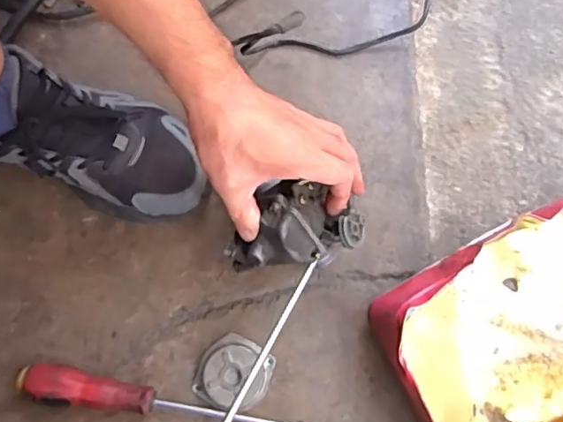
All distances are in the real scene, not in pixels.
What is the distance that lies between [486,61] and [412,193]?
0.592 ft

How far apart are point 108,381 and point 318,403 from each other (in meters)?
0.183

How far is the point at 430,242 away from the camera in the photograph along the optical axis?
51.8 cm

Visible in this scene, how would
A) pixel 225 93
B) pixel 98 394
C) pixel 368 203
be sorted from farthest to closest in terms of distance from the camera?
pixel 368 203
pixel 98 394
pixel 225 93

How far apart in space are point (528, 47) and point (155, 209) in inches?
17.20

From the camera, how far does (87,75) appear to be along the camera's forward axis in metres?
0.553

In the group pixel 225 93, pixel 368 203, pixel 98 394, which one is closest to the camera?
pixel 225 93

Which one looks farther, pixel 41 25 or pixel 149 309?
pixel 41 25

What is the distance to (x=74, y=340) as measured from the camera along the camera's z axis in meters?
0.502

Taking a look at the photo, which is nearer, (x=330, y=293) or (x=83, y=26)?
(x=330, y=293)

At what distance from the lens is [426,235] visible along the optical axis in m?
0.518

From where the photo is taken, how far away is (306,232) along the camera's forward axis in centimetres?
43.3

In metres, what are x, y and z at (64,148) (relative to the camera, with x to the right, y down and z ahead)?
(-0.180, -0.052, 0.450)

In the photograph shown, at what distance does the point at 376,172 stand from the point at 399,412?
0.220m

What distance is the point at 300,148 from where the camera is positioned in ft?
1.282

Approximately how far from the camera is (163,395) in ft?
1.594

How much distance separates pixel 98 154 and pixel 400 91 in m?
0.303

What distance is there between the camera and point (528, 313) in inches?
20.30

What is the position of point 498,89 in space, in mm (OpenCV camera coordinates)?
(234, -131, 572)

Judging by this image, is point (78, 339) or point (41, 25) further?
point (41, 25)

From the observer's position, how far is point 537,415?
497mm

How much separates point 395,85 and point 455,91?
2.68 inches

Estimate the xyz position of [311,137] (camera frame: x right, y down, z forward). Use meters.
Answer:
(0.023, -0.055, 0.401)
